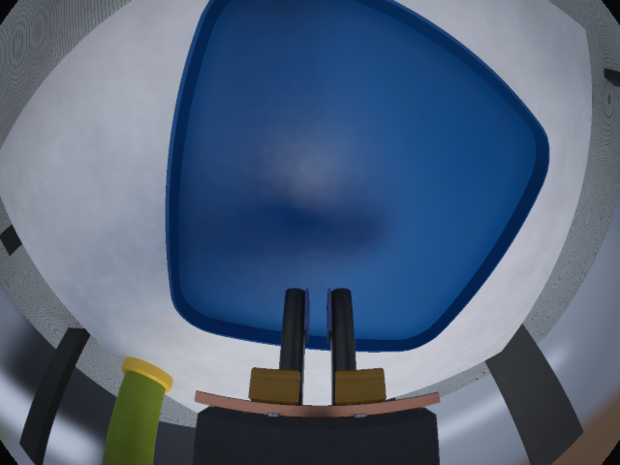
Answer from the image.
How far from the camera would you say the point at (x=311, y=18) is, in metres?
0.082 m
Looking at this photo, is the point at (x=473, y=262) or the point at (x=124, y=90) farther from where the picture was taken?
the point at (x=473, y=262)
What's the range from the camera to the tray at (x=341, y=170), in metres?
0.128 m
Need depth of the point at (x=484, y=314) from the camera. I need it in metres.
0.242 m
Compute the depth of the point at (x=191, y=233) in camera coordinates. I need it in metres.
0.141 m
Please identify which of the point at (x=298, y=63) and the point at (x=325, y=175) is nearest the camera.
the point at (x=298, y=63)
